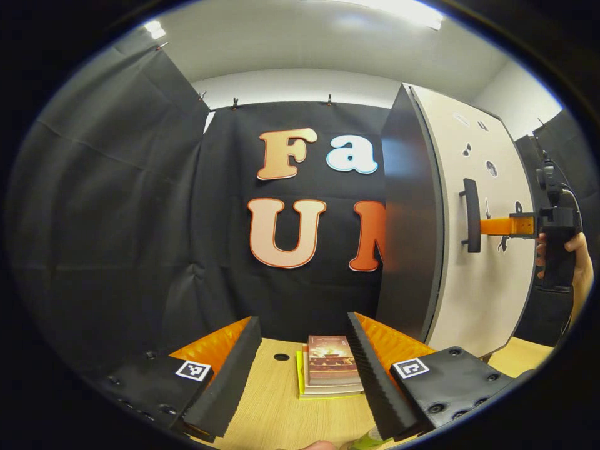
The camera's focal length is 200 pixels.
Prompt: What's the distance from my viewpoint to pixel (274, 162)?
Response: 0.843 m

Prompt: camera to pixel (330, 175) distance pls
Response: 0.795 m

Prompt: quick check: pixel (305, 229) or pixel (292, 114) closer to cam?
Response: pixel (305, 229)

